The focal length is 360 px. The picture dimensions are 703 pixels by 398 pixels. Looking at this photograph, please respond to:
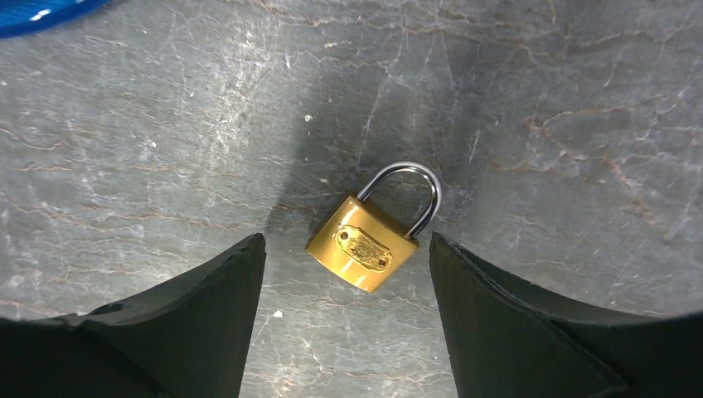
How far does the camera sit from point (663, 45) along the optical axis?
124mm

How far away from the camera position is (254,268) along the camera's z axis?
0.136 meters

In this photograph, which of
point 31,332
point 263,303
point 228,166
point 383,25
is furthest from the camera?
point 263,303

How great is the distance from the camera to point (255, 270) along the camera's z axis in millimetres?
136

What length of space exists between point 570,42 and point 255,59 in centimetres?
11.2

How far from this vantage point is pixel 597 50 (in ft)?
0.410

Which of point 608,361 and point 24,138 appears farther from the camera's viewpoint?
point 24,138

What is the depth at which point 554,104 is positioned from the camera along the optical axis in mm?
133

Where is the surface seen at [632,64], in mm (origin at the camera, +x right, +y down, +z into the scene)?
(101, -49, 126)

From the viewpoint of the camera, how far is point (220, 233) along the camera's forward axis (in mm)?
158

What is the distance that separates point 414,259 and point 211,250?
9.1 centimetres

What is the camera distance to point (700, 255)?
0.155 meters

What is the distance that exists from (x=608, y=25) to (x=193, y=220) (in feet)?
0.575

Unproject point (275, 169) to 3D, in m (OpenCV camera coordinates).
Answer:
(-0.030, -0.013, 0.146)

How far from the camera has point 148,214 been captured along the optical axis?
155mm

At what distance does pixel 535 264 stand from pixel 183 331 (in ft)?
0.473

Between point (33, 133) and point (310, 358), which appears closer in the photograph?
point (33, 133)

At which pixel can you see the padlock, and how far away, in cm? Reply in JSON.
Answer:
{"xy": [362, 249], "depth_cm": 14.4}
